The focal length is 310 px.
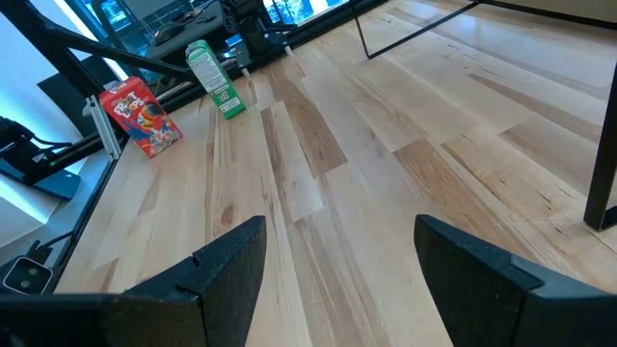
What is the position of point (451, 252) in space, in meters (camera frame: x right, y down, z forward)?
(0.035, 0.020, 0.080)

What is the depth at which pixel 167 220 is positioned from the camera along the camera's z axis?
41.1cm

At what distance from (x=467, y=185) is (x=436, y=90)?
16.4 centimetres

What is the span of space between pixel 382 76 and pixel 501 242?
31.0cm

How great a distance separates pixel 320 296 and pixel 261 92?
1.477 feet

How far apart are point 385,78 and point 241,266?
0.427 metres

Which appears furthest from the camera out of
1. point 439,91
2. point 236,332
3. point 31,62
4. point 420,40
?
point 31,62

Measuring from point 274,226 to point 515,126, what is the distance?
255 mm

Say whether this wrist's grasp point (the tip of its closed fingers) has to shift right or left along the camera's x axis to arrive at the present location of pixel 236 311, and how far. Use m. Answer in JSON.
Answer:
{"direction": "left", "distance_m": 0.030}

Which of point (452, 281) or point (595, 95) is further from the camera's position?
point (595, 95)

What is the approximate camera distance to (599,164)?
178 millimetres

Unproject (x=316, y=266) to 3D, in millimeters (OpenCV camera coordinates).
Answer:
(2, 80, 270)

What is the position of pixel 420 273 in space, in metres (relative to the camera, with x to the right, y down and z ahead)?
(0.079, 0.074, 0.230)

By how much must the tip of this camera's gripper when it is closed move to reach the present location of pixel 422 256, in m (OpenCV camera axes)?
(0.024, 0.008, -0.011)

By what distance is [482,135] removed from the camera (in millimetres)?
303

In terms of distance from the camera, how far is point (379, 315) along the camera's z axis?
22.0 cm

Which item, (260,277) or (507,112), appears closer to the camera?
(260,277)

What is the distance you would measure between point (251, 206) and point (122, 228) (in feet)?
0.707

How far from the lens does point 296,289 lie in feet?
0.857

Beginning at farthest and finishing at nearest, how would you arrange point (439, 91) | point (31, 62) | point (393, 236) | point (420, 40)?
point (31, 62) > point (420, 40) > point (439, 91) > point (393, 236)

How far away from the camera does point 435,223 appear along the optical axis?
97mm

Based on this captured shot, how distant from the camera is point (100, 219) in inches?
19.20

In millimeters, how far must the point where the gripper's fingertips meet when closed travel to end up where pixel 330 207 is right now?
205

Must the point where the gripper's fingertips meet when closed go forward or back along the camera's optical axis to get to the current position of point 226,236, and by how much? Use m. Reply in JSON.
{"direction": "back", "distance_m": 0.022}

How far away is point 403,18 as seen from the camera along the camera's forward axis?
59.3cm

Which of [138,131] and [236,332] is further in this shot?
[138,131]

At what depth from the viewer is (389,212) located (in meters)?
0.280
